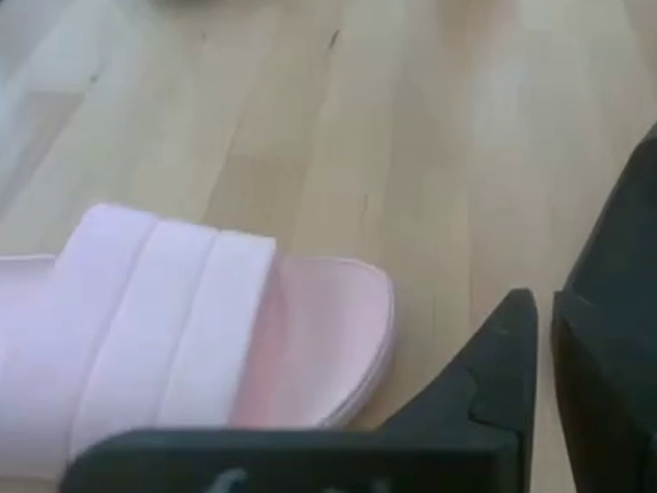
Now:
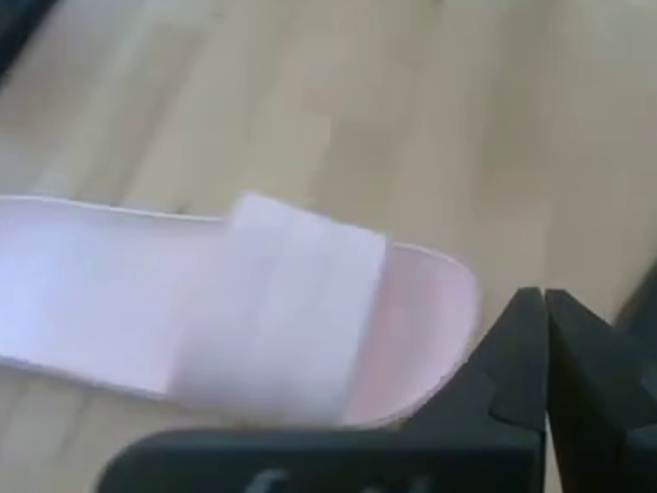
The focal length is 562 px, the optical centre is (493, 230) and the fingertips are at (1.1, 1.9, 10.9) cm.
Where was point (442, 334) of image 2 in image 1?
[353, 339]
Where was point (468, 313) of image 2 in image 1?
[383, 316]
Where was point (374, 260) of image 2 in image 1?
[258, 261]
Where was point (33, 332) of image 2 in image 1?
out of view
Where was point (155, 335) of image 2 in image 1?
out of view
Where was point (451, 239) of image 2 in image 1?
[367, 248]
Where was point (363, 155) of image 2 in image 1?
[262, 183]
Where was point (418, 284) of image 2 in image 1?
[327, 291]
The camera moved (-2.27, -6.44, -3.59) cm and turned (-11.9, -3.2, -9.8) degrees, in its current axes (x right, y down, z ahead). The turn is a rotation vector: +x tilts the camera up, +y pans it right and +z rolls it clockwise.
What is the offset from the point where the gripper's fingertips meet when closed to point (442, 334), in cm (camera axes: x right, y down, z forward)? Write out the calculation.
In image 1: (353, 339)
Lens distortion: small
Without the rotation = (353, 339) rotated by (11.9, 3.2, 9.8) degrees = (381, 199)
Disparity in y = 199 - 334 = -135 px
Pixels from centre = 199 - 230 = -31 px
Depth = (focal length * move down - pixels from centre * move ahead) / disparity = (562 * (-6.44) - (-31) * (-3.59)) / (-135) = (-3619.28 - 111.29) / (-135) = -3730.57 / (-135) = 27.6 cm
Right of the camera = (x - centre x) * depth / focal length = (442 - 493) * 27.6 / 562 = -2.5 cm
Down from the camera = (y - centre y) * depth / focal length = (334 - 230) * 27.6 / 562 = 5.1 cm
Offset = (right, down, depth) - fingertips = (-2.5, 5.1, 27.6) - (1.1, 1.9, 10.9) = (-3.6, 3.2, 16.7) cm
Between the fingers? no
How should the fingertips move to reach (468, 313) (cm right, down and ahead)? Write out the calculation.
In image 1: (383, 316)
Lens distortion: small
Without the rotation = (383, 316) rotated by (11.9, 3.2, 9.8) degrees = (413, 182)
Disparity in y = 182 - 313 = -131 px
Pixels from centre = 182 - 230 = -48 px
Depth = (focal length * move down - pixels from centre * move ahead) / disparity = (562 * (-6.44) - (-48) * (-3.59)) / (-131) = (-3619.28 - 172.32) / (-131) = -3791.6 / (-131) = 28.9 cm
Right of the camera = (x - centre x) * depth / focal length = (468 - 493) * 28.9 / 562 = -1.3 cm
Down from the camera = (y - centre y) * depth / focal length = (313 - 230) * 28.9 / 562 = 4.3 cm
Offset = (right, down, depth) - fingertips = (-1.3, 4.3, 28.9) - (1.1, 1.9, 10.9) = (-2.4, 2.4, 18.0) cm
Between the fingers? no
